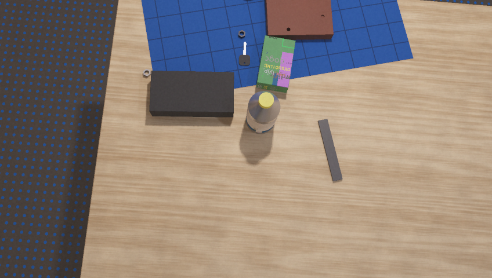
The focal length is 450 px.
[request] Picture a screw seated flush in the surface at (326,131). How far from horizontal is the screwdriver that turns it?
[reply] 90 deg.
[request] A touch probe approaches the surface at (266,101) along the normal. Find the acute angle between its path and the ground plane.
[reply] 90 deg.
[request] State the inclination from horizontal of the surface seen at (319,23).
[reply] 0 deg.
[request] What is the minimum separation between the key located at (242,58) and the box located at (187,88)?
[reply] 4 centimetres.
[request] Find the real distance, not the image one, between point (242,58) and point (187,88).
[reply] 16 centimetres.
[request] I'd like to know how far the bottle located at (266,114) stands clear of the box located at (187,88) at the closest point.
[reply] 3 centimetres.
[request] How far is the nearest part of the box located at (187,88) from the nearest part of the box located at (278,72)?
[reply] 5 centimetres.
